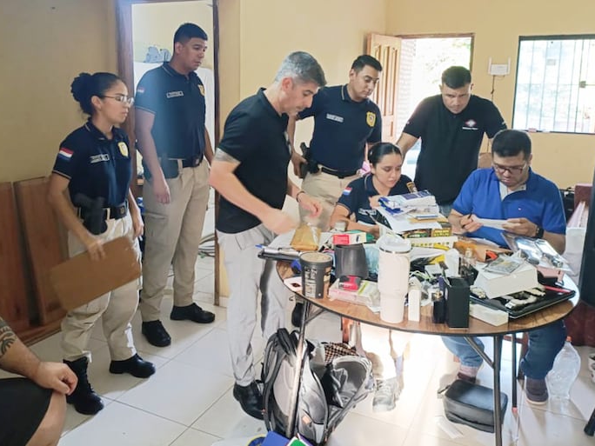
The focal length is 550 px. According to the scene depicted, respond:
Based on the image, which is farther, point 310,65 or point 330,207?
point 330,207

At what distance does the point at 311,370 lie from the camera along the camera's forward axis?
194cm

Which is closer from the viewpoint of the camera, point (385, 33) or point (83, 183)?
point (83, 183)

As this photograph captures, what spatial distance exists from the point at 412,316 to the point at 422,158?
1645mm

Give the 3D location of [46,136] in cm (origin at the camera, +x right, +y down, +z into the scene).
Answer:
(-141, -49, 311)

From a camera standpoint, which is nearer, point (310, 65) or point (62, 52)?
point (310, 65)

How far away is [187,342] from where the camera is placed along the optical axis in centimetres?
303

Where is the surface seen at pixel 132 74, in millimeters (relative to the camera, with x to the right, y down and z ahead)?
(-1040, -939, 3469)

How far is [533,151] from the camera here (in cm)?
570

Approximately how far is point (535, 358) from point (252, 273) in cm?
127

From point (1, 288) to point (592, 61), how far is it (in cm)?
570

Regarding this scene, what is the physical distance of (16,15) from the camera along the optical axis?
2.87 m

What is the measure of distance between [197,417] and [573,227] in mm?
2483

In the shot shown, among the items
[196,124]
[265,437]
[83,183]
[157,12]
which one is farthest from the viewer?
[157,12]

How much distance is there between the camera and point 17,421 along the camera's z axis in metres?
1.51

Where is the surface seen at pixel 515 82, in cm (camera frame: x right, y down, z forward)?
(230, -149, 570)

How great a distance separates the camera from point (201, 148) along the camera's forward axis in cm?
310

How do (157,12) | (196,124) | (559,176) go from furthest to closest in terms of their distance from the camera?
1. (559,176)
2. (157,12)
3. (196,124)

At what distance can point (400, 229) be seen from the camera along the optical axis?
197 cm

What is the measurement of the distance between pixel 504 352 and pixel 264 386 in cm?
149

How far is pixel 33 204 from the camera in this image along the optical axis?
297 cm

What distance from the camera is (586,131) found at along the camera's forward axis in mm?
5643

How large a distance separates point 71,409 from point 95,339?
689 millimetres
